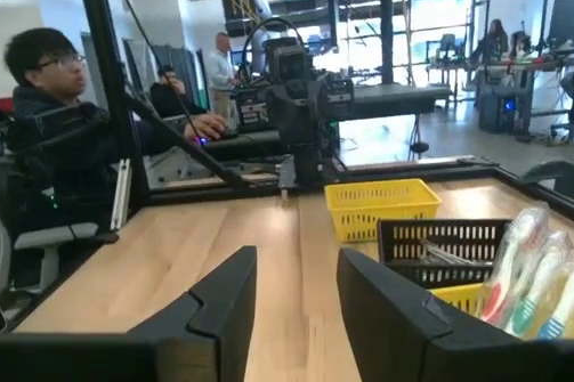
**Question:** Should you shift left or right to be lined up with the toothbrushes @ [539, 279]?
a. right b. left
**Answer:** a

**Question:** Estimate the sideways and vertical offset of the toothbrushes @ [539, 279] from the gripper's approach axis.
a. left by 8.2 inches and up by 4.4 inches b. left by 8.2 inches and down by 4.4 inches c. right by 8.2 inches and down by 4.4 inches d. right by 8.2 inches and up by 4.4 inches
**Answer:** c

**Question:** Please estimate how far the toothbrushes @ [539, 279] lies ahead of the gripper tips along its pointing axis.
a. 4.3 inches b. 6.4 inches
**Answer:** b

